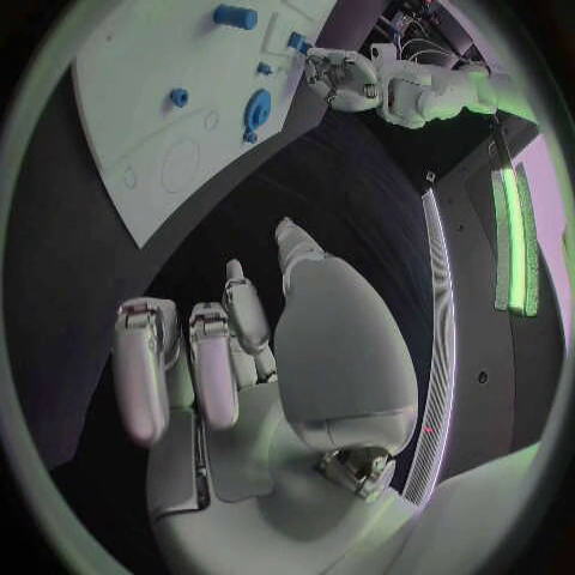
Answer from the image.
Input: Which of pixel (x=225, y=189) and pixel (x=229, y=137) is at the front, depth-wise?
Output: pixel (x=229, y=137)
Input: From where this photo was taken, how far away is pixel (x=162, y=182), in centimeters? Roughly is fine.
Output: 15
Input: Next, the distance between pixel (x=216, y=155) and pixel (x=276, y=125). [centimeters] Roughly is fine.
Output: 20
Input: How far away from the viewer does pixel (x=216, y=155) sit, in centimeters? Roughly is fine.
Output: 21
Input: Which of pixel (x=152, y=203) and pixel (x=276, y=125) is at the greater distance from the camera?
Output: pixel (x=276, y=125)
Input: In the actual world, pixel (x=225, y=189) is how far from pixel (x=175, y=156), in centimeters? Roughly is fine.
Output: 19
